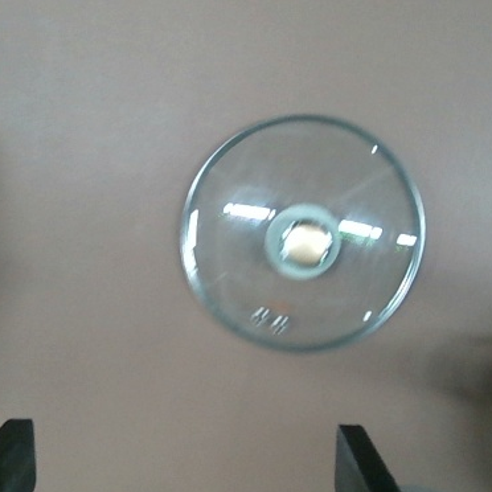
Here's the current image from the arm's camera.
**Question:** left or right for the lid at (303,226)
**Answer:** Right

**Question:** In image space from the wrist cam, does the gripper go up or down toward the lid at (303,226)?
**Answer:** Up

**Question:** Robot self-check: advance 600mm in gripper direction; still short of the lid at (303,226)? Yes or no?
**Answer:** No

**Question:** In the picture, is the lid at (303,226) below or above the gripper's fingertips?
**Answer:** Above

